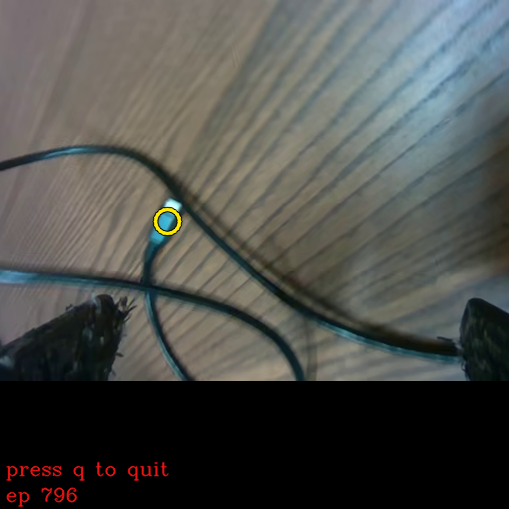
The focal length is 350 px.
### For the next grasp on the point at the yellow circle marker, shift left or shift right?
left

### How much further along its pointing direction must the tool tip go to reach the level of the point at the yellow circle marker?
approximately 8.8 cm

